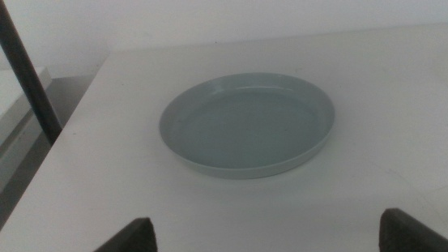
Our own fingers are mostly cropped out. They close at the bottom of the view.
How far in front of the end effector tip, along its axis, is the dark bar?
~28.0 cm.
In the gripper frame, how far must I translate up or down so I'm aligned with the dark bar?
Up: 0.2 cm.
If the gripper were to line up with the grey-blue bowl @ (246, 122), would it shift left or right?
Left.
